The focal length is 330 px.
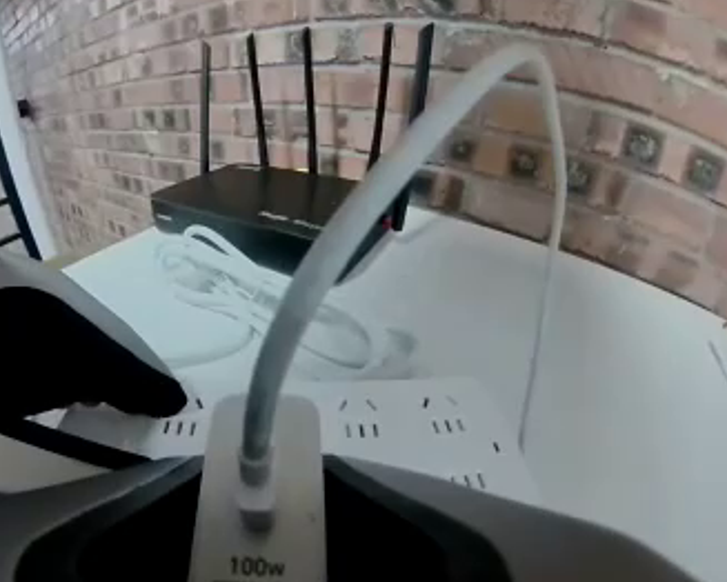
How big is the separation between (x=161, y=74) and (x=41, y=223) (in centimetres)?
101.9

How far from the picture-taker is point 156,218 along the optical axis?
330mm

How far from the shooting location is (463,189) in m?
0.436

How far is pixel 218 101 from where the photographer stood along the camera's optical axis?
516mm

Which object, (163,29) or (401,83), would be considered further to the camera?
(163,29)

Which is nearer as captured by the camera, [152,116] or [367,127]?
[367,127]

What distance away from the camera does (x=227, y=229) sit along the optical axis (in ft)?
0.959

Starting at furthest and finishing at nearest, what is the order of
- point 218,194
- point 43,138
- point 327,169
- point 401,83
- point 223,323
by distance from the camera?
point 43,138 > point 327,169 > point 401,83 > point 218,194 > point 223,323

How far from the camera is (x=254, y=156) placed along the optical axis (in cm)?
54.6

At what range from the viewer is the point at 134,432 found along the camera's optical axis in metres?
0.123

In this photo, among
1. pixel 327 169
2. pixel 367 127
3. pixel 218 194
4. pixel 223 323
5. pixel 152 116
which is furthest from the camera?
pixel 152 116

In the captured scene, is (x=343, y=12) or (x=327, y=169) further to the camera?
(x=327, y=169)

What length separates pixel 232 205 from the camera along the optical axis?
0.312 metres

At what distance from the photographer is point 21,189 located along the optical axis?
0.844 metres

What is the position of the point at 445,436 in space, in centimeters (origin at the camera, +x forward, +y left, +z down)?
(15.2, -4.0, 6.7)

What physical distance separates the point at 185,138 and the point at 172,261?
0.508 meters

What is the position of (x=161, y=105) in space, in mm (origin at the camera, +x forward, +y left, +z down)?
(573, 409, -407)

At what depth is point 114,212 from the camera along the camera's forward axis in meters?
0.869

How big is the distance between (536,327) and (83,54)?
3.760 ft

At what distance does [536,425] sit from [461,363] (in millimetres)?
63

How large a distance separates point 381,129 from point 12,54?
5.654 ft

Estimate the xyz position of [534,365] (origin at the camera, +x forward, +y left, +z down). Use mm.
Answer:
(232, -121, 51)
